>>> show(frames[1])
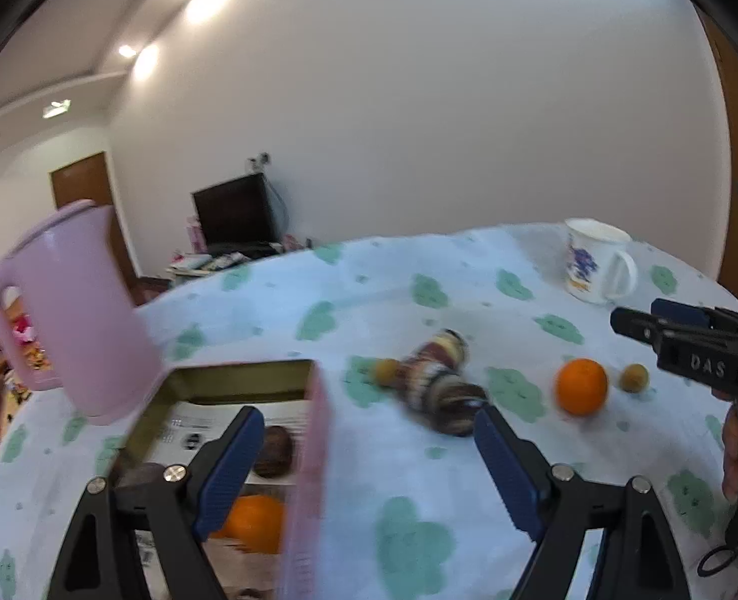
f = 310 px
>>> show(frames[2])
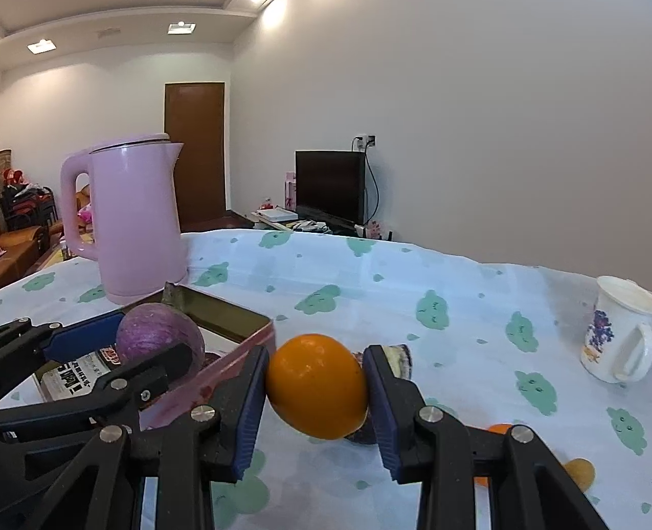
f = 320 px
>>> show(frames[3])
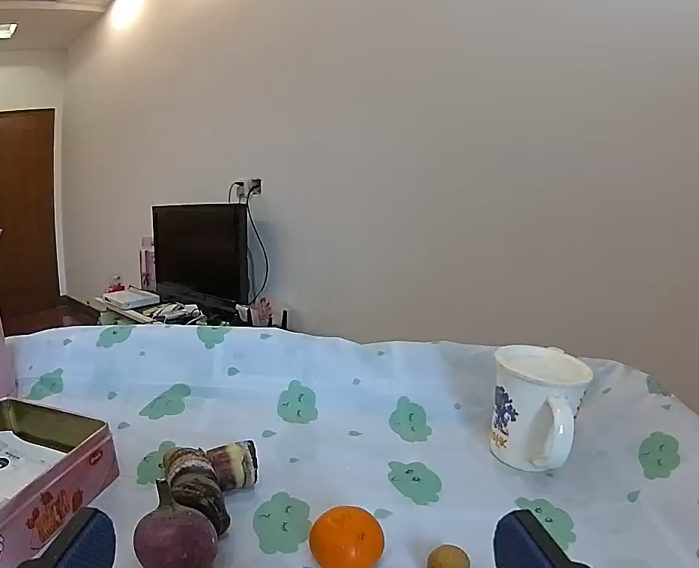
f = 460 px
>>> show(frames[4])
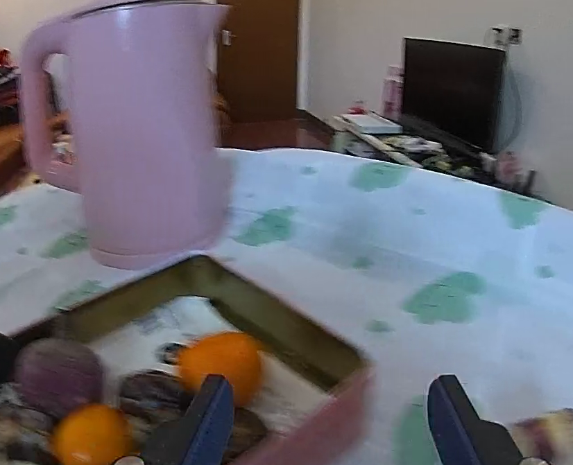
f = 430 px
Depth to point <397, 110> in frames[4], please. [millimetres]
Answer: Its depth is about 2281 millimeters.
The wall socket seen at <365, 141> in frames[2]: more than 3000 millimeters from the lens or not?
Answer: Nope
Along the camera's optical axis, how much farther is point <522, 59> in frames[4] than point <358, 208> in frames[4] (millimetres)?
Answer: About 1066 millimeters further away.
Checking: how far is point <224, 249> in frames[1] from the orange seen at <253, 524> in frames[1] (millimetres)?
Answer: That's roughly 2137 millimeters.
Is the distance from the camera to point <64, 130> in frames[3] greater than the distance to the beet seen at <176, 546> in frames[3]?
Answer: Yep
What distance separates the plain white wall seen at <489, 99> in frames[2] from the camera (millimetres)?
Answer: The plain white wall seen at <489, 99> in frames[2] sits about 1131 millimeters away.
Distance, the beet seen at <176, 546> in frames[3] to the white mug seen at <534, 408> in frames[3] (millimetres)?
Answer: They're about 304 millimeters apart.
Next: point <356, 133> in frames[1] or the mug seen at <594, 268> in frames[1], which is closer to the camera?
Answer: It looks like the mug seen at <594, 268> in frames[1] is nearer.
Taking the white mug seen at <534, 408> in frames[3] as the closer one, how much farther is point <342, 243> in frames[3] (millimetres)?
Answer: It's 1371 millimeters deeper.
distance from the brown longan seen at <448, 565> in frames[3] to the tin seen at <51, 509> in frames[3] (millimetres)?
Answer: roughly 274 millimeters
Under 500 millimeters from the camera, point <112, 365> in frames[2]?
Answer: Yep
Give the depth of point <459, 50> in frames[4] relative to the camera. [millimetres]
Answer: Roughly 1637 millimeters.
